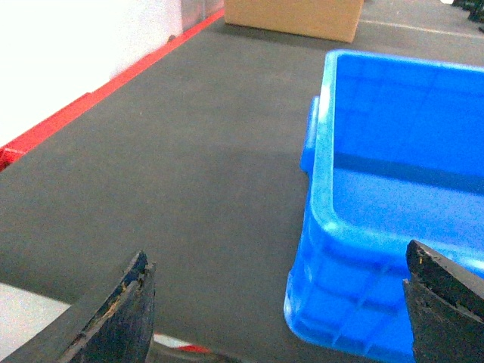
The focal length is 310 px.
hand lateral shift for the big bright-blue plastic box near 393,190 (millimeters; use signs: + is right) = +207
the big bright-blue plastic box near 393,190 forward separation from the jaw tips along the gripper's pointing direction (millimeters) = 312
